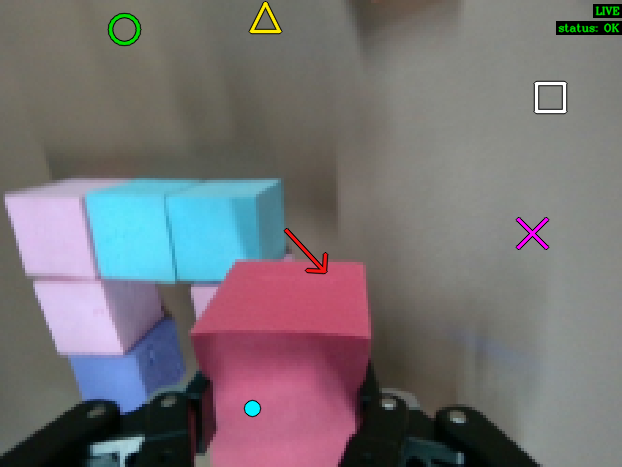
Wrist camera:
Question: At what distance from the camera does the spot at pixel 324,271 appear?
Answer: 16 centimetres

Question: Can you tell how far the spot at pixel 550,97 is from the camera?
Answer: 24 centimetres

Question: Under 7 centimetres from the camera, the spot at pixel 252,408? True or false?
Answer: False

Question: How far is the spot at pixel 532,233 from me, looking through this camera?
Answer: 26 centimetres

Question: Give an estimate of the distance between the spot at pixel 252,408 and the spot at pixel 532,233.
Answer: 23 centimetres

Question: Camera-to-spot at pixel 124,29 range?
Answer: 27 centimetres

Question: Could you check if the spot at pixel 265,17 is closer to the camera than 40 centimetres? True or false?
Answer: True

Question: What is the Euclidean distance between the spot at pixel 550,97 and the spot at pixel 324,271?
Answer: 19 centimetres

